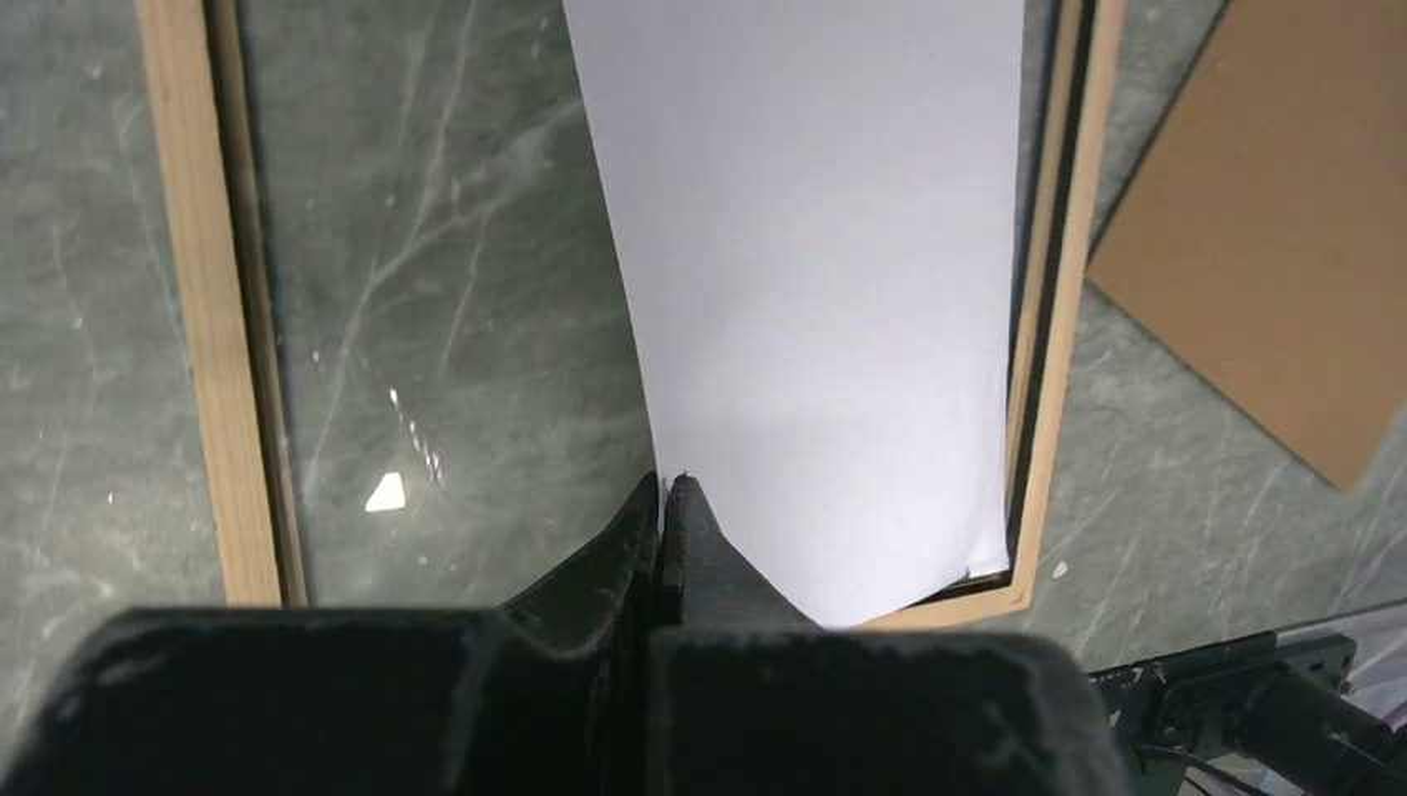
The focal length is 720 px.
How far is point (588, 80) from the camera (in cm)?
23.6
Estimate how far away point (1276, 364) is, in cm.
40.9
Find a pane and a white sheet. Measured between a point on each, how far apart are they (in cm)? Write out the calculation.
Pane: at (472, 430), depth ≈ 25.4 cm
White sheet: at (803, 120), depth ≈ 26.4 cm
Gap across the image ≈ 16.5 cm
Depth gap = 26.4 − 25.4 = 1.0 cm
Total distance = √(gap across the image² + depth gap²) = √(16.5² + 1.0²) = 16.5 cm
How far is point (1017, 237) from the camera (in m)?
0.31
